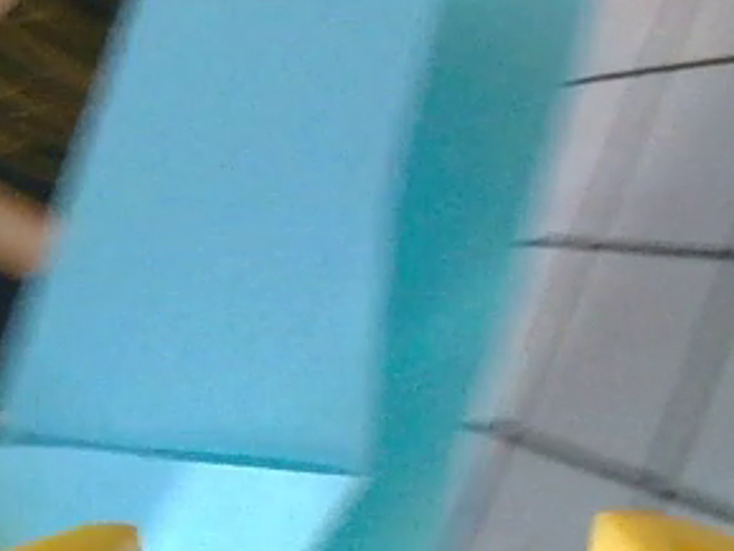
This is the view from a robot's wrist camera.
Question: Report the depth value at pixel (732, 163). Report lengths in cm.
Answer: 43.9 cm.

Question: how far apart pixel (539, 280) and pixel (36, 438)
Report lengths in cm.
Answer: 37.6 cm.

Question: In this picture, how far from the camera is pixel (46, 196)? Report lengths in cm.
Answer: 74.7 cm.

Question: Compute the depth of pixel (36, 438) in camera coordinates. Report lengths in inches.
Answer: 6.6 in.

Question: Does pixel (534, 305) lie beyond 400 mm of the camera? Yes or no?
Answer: Yes.

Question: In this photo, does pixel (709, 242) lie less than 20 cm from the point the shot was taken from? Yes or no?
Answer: No.

